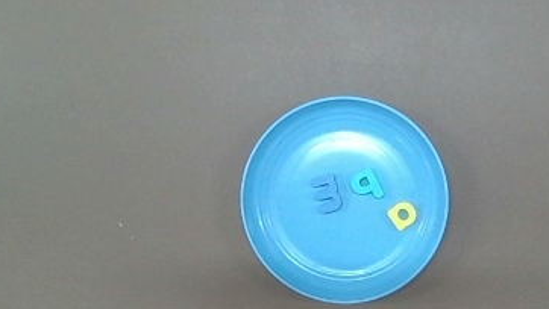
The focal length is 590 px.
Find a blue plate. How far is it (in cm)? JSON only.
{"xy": [345, 185], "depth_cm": 56.8}
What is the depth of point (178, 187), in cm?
58.4
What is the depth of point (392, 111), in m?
0.541
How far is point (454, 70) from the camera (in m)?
0.563
